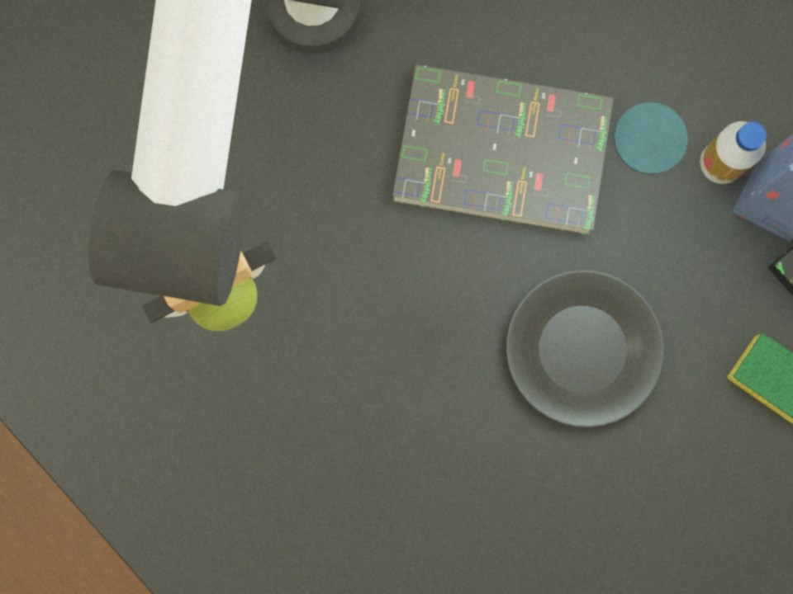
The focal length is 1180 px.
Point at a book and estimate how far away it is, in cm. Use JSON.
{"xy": [503, 149], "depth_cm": 137.9}
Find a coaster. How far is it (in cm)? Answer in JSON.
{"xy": [650, 138], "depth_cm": 141.0}
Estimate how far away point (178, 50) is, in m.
0.810
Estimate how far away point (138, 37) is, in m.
1.430
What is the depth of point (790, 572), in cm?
134.6
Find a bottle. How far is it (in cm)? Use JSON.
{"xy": [733, 152], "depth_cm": 131.3}
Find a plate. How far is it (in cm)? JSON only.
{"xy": [585, 348], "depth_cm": 137.6}
